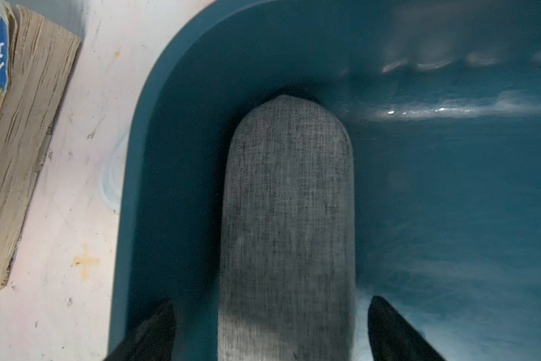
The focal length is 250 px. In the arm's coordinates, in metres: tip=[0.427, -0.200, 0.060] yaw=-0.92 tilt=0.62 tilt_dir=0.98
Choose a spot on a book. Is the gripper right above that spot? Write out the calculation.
Book: pixel (2, 53)
Spot straight below the gripper: (277, 288)
Error right in the image ≈ -0.186 m
Error up in the image ≈ 0.121 m
Image right, in the arm's axes = (cos(yaw), sin(yaw)) = (cos(-0.92), sin(-0.92)) = (0.606, -0.796)
Image up, in the arm's axes = (-sin(yaw), cos(yaw)) = (0.796, 0.606)
Move = error right × image right + error up × image up = -0.186 × (0.606, -0.796) + 0.121 × (0.796, 0.606) = (-0.016, 0.221) m
New position = tip + move = (0.427, -0.200) + (-0.016, 0.221) = (0.411, 0.021) m
Distance to move = √((-0.016)² + 0.221²) = 0.222 m
Lined up (within 0.02 m)? 0.222 ≥ 0.02, so no
